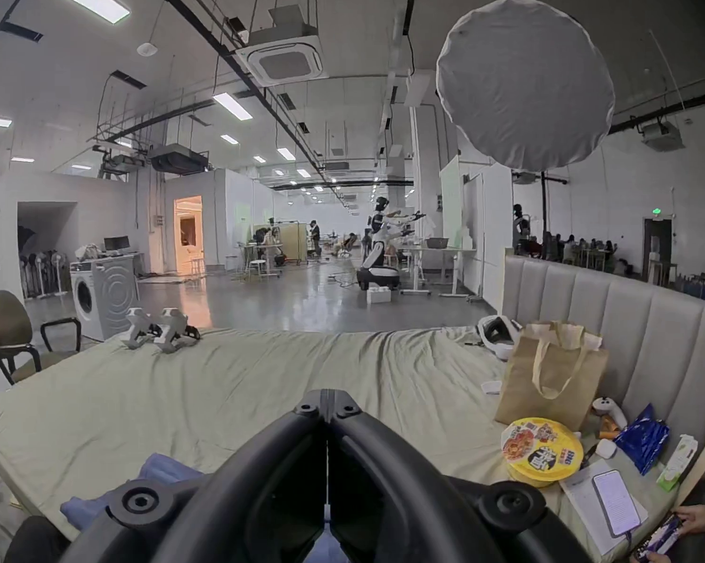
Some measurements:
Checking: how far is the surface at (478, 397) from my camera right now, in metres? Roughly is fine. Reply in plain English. 0.7 m, roughly.
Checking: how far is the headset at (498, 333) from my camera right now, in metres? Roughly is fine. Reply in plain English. 1.0 m, roughly.
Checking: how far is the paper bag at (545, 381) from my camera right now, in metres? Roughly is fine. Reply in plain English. 0.4 m, roughly.
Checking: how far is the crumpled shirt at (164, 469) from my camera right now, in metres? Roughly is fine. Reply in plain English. 0.4 m, roughly.
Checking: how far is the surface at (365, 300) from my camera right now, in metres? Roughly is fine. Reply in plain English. 3.9 m, roughly.
